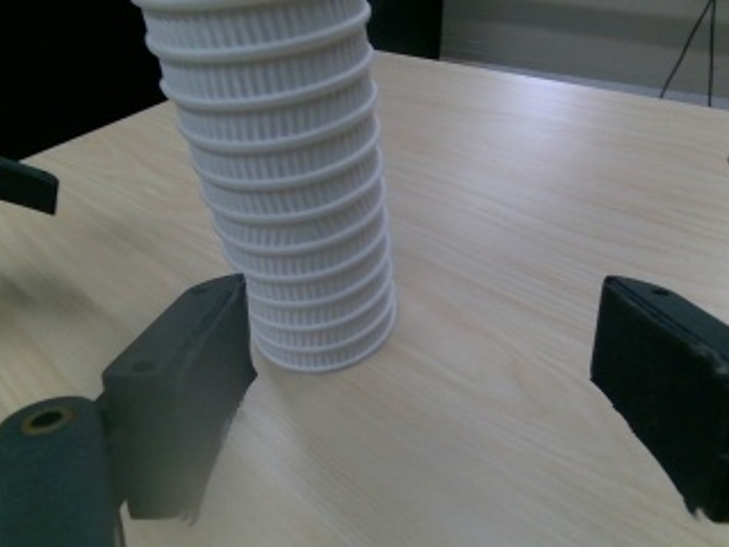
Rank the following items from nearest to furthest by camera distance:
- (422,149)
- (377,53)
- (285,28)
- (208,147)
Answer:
(285,28) < (208,147) < (422,149) < (377,53)

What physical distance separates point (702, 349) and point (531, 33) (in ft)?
5.693

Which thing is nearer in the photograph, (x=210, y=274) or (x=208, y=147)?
(x=208, y=147)

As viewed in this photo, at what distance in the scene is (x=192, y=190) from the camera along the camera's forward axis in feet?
1.313

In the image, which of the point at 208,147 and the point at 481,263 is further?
the point at 481,263

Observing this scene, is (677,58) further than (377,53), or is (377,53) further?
(677,58)

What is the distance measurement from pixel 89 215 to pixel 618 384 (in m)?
0.401

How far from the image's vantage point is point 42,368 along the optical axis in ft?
0.882

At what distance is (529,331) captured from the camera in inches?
9.82

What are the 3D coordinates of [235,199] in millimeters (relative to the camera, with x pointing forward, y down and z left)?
(187, -28, 48)

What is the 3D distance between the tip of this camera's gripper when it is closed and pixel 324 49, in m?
0.093

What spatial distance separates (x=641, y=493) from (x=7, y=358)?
0.318m

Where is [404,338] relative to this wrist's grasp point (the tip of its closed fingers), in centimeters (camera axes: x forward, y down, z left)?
(14.4, 2.7, -0.9)

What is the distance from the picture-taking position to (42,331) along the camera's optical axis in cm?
29.1

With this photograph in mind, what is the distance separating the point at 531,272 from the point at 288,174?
0.549 ft

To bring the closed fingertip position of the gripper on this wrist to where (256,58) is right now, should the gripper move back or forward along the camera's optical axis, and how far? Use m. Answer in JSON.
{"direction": "forward", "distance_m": 0.038}

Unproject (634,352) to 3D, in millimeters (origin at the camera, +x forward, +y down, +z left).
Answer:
(86, 14, -48)

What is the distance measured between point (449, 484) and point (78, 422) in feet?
0.537

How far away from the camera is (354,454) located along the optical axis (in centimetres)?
20.9

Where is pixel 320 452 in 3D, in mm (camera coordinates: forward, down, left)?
(212, 77, 19)

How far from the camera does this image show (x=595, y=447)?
0.654 ft

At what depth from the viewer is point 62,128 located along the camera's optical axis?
0.949m

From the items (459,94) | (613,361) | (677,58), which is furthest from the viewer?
(677,58)

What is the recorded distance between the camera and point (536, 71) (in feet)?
5.261

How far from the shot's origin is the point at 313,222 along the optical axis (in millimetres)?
191

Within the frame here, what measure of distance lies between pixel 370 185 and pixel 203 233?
19.2cm

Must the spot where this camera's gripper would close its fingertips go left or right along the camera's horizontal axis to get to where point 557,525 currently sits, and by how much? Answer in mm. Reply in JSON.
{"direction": "right", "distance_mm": 59}
